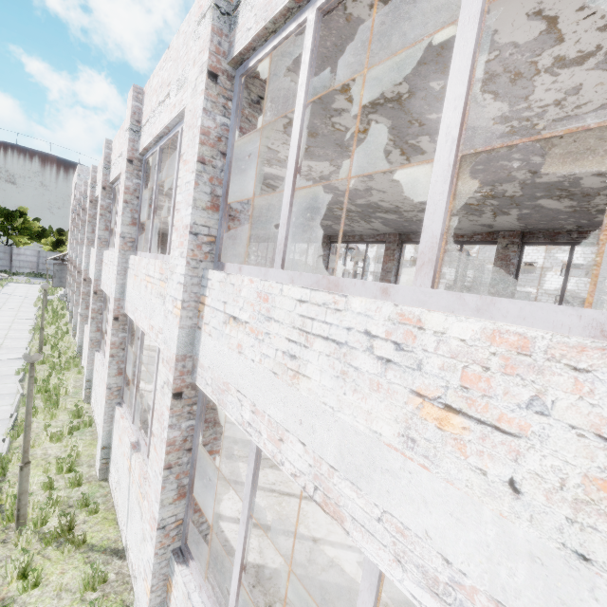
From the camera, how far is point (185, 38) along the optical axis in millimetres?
4445

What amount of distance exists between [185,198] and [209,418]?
266 cm

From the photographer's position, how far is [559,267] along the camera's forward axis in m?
24.3

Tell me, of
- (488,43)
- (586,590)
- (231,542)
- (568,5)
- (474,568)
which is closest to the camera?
(586,590)

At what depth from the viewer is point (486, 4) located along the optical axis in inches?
55.5

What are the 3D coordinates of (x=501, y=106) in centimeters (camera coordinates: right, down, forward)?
(246, -245, 378)

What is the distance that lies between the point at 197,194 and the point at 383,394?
2855 millimetres

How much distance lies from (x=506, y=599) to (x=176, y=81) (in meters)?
6.33

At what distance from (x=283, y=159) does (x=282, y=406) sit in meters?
5.85

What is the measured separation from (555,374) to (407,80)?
3816 mm

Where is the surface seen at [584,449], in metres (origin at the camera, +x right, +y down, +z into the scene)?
(0.89, 0.46, 0.96)

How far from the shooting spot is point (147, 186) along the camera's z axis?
22.7ft

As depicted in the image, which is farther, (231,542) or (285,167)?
(285,167)

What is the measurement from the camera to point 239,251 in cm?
370

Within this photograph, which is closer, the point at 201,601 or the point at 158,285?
the point at 201,601

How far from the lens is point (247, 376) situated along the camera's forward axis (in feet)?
8.46

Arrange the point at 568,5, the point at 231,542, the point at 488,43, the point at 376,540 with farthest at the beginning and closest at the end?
the point at 231,542 > the point at 488,43 > the point at 568,5 > the point at 376,540

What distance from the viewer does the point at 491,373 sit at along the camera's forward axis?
3.84 feet

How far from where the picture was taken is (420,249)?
5.09 feet

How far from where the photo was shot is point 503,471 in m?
1.13

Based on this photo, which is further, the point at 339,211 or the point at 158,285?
the point at 339,211

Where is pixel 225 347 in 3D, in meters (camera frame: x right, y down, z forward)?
(-0.75, 0.42, 2.92)

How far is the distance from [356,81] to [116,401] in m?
7.97
